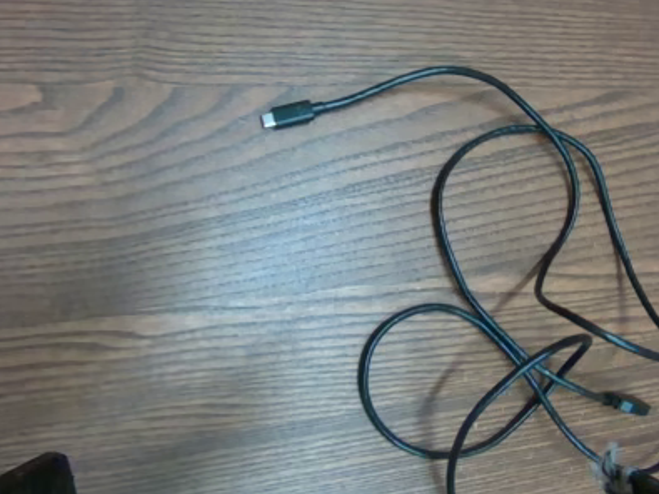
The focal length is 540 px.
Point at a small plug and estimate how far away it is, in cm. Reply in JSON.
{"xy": [287, 114], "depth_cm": 30.8}
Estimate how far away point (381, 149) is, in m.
0.33
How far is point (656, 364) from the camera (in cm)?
38.5
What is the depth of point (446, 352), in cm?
33.8
